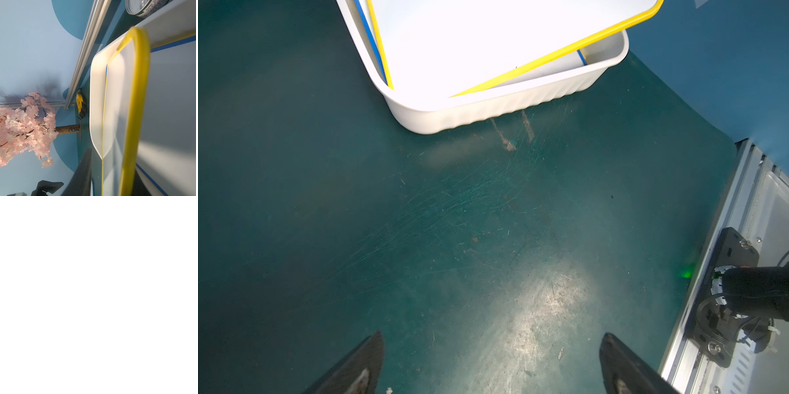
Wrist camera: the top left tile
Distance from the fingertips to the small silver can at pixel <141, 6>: 18.4 cm.
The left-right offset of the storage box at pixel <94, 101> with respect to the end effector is 2.7 cm left.
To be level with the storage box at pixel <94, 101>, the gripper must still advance 23.9 cm.
